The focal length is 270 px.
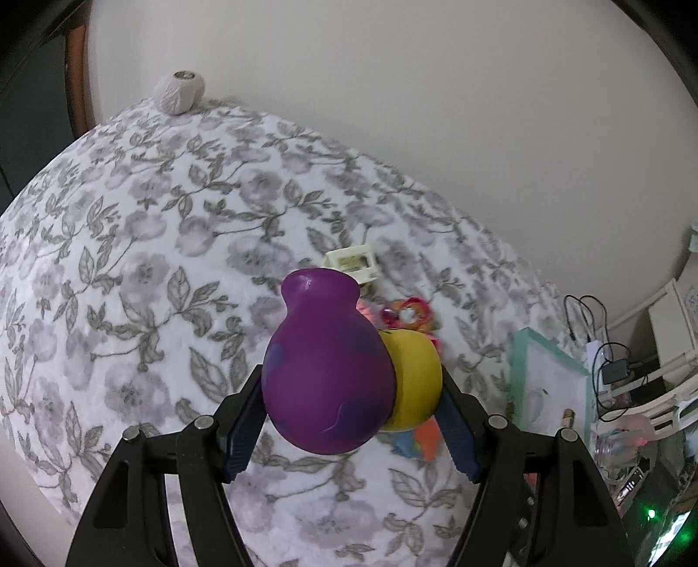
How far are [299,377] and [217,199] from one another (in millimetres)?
309

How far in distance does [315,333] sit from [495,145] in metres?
0.474

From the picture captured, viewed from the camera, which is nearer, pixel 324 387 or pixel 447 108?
pixel 324 387

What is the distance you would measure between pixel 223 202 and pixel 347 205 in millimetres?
169

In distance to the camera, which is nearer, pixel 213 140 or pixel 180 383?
pixel 180 383

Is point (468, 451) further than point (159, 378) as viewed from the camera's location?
No

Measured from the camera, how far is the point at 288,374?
0.080m

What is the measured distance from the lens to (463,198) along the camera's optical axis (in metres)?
0.460

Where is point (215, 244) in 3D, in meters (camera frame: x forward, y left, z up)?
(0.270, 0.148, 0.062)

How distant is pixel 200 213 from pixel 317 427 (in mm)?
305

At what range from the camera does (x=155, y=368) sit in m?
0.193

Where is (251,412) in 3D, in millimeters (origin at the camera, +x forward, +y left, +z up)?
(82, 33, -38)

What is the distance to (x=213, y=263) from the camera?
0.260 meters

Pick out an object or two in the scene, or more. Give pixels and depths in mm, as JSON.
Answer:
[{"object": "flowered bedspread", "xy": [144, 261], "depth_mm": 232}]

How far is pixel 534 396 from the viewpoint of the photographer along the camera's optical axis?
30.3cm

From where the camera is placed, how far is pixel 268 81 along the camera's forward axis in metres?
0.399

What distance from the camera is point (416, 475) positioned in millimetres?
219

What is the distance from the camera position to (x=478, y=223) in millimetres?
448
